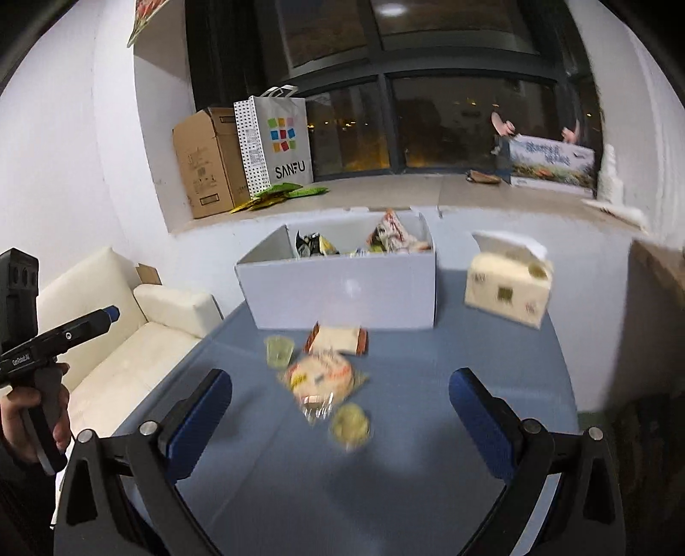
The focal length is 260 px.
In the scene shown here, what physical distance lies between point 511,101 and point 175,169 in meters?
1.284

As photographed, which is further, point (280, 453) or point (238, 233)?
point (238, 233)

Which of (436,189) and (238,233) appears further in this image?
(238,233)

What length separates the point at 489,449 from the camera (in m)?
0.066

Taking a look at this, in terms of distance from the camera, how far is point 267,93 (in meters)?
0.721

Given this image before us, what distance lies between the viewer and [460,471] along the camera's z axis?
18.2 centimetres

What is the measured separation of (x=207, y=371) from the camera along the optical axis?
1.168 ft

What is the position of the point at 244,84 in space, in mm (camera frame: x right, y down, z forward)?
(-462, -1050, 933)

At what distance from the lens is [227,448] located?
9.48 inches

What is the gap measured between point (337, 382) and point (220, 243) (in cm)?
62.1

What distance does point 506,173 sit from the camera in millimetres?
609

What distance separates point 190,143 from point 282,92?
0.390m

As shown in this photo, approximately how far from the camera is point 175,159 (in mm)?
768

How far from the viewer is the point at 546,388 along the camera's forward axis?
224 millimetres

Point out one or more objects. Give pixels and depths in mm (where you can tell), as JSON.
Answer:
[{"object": "white cardboard box", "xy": [343, 287], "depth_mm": 352}, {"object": "flat rectangular packet", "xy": [338, 338], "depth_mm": 356}, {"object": "round clear-wrapped pack", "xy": [321, 379]}, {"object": "matte blue table", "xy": [428, 471], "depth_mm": 192}]

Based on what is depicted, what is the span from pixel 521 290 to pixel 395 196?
0.364 m

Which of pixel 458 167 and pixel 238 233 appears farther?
pixel 458 167

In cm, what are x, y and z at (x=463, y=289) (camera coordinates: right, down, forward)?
(22.3, -1.1, 42.8)
